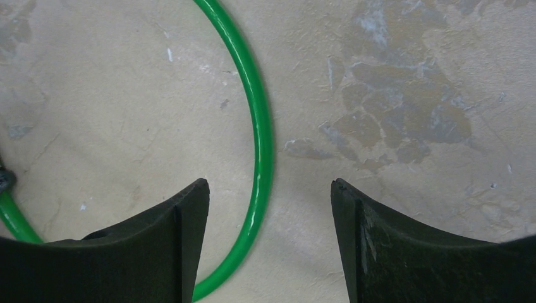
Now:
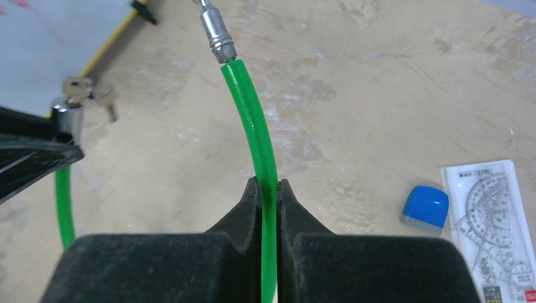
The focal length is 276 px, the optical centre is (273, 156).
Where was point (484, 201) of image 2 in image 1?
out of view
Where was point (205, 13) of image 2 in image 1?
moved
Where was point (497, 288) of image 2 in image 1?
out of view
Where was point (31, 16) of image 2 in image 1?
out of view
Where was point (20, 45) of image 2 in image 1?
out of view
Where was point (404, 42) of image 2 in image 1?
out of view
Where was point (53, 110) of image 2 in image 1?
moved
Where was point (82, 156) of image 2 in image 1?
moved
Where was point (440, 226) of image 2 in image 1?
out of view
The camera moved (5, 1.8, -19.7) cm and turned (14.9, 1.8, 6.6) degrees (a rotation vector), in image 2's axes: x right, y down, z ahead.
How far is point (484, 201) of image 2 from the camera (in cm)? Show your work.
In image 1: out of view, so can't triangulate
Estimated depth ≈ 32.9 cm
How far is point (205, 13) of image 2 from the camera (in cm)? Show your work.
In image 1: it moved, so can't triangulate
Estimated depth ≈ 12.3 cm
